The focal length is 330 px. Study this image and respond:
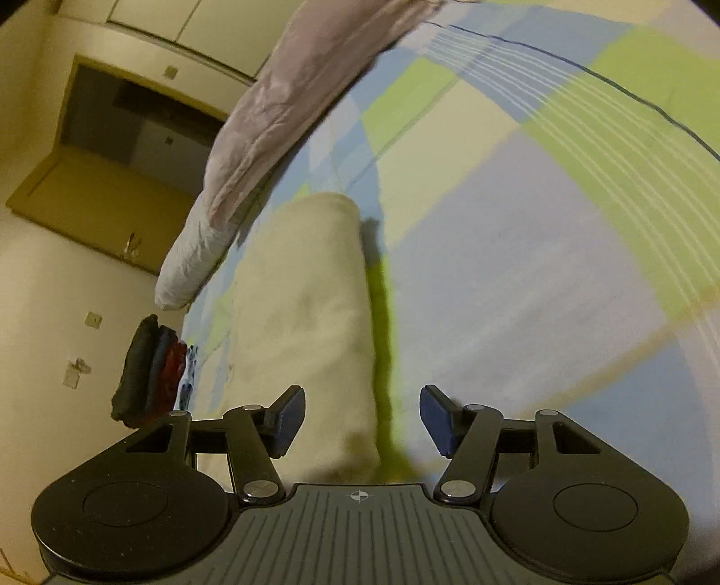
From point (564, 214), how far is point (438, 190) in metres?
0.12

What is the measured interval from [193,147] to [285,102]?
308.8 centimetres

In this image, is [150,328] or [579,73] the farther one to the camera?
[150,328]

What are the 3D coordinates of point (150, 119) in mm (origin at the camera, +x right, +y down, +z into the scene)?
(-2167, -1976, 2614)

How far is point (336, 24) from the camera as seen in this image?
1.516ft

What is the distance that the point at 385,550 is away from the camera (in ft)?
0.14

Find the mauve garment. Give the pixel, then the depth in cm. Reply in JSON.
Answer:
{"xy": [270, 122], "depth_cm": 61.5}

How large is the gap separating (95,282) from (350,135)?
1.94 meters

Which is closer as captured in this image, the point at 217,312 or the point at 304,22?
the point at 304,22

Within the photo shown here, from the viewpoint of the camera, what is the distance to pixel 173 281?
1026mm

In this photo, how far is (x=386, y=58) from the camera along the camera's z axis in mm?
477

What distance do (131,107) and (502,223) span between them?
3890 millimetres

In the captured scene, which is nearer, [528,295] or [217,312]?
[528,295]

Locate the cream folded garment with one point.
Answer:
(311, 324)

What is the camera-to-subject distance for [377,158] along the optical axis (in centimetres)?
37.0

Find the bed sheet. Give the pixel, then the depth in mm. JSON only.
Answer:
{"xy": [540, 270], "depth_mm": 147}

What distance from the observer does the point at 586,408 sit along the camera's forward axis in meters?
0.10

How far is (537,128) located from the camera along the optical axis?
0.564ft

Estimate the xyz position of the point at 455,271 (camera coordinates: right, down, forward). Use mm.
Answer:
(63, -22, 200)

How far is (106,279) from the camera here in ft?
5.39
